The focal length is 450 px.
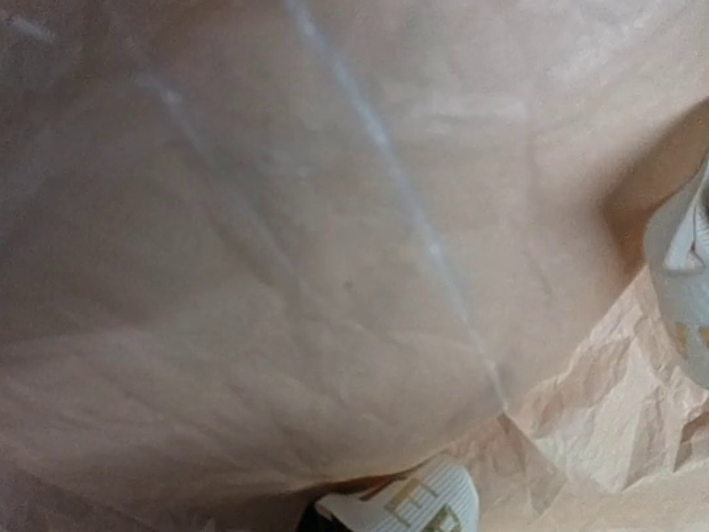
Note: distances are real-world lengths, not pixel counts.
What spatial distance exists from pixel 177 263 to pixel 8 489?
0.07m

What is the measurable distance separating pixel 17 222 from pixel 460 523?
9.4 centimetres

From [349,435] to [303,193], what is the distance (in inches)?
1.71

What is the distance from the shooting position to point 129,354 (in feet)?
0.22

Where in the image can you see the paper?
(256, 227)

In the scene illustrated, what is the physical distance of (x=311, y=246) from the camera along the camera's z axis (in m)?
0.07

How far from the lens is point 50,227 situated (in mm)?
60

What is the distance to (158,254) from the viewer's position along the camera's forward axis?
0.06 m

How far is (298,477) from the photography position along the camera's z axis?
0.08m

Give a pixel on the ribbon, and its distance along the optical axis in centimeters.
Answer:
[424,530], 6.8 centimeters

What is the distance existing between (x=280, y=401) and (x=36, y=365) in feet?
0.15

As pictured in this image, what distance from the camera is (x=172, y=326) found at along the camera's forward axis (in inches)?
2.66

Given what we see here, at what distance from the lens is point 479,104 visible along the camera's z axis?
0.233ft

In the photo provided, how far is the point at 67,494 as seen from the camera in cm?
7.0

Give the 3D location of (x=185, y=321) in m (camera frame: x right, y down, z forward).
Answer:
(-0.027, 0.009, 0.068)

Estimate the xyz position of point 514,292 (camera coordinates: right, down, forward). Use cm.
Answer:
(2.9, 0.5, 7.9)
